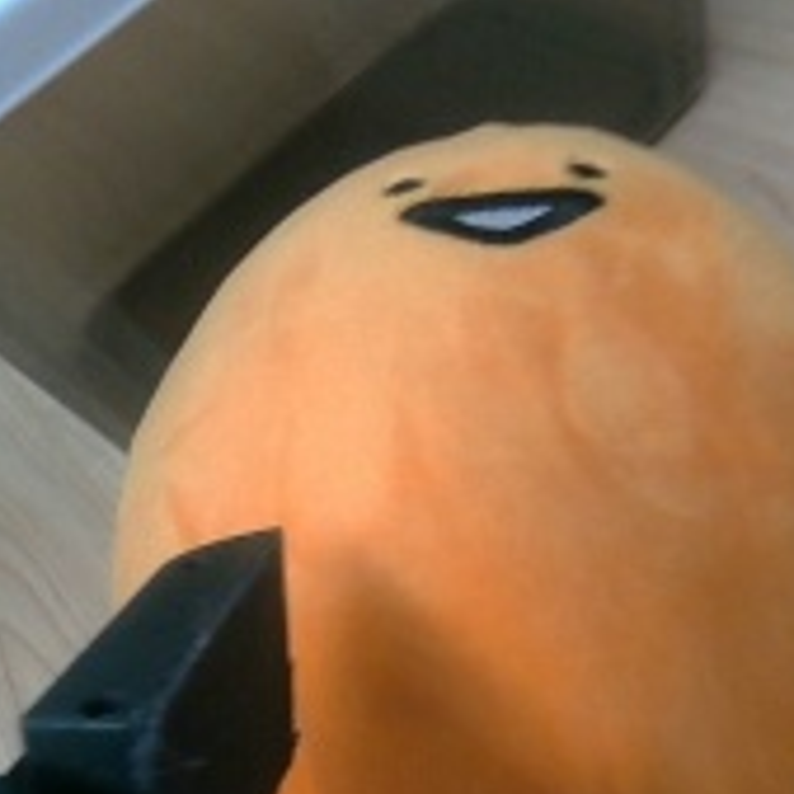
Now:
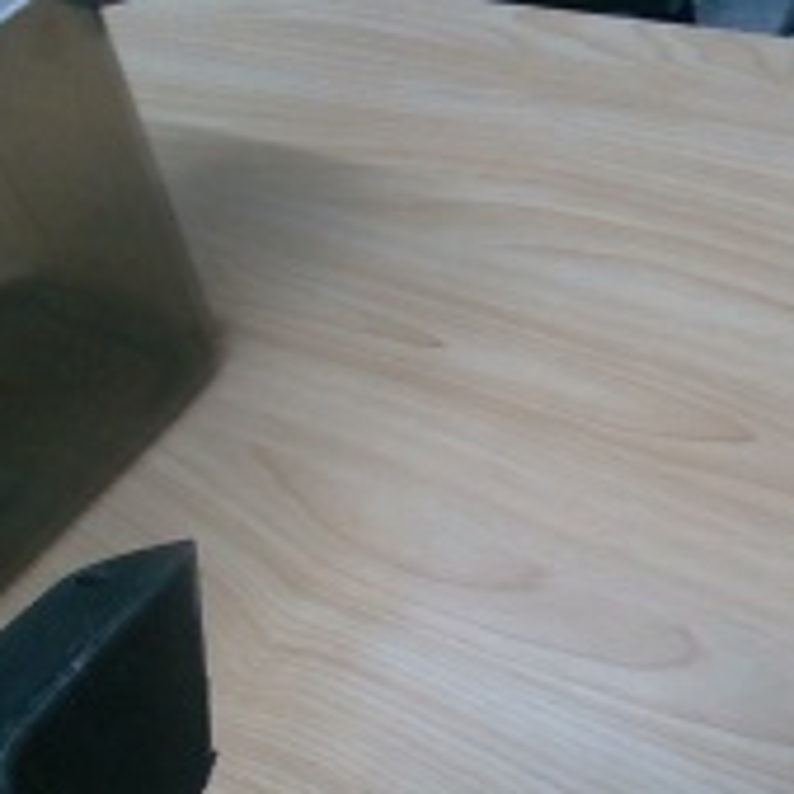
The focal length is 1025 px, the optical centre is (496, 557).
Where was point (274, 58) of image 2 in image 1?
out of view
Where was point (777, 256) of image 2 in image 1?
out of view
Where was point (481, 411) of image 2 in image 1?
out of view
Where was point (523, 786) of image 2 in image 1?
out of view
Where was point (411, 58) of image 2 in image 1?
out of view
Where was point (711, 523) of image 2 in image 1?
out of view
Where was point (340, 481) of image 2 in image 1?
out of view
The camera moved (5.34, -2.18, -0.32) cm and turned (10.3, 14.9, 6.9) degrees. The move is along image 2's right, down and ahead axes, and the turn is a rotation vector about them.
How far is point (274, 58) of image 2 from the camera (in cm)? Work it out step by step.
Same point in image 1: out of view, so can't triangulate
Depth ≈ 44.2 cm
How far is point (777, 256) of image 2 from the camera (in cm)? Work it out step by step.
Same point in image 1: out of view, so can't triangulate
Depth ≈ 30.1 cm
